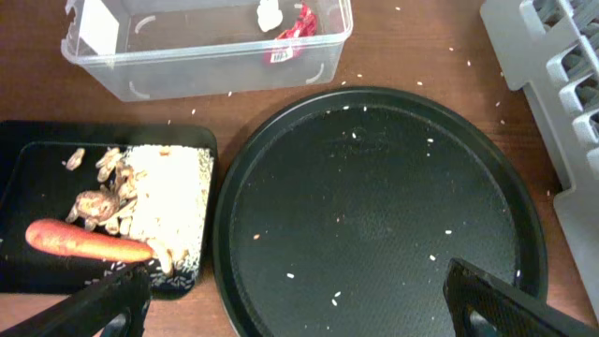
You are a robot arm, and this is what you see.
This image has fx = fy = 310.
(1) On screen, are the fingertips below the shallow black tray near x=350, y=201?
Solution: Yes.
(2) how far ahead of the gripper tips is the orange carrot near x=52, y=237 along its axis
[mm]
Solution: Approximately 177 mm.
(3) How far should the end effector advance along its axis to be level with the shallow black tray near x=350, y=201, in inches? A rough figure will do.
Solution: Approximately 9 in.
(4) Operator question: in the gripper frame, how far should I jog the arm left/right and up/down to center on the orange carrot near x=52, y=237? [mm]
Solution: 256 mm left, 128 mm down.
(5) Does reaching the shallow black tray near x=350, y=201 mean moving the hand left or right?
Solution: Right.
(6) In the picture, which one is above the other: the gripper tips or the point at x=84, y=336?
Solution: The gripper tips.
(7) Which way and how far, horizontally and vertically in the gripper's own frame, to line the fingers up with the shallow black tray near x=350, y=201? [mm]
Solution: 60 mm right, 121 mm down.
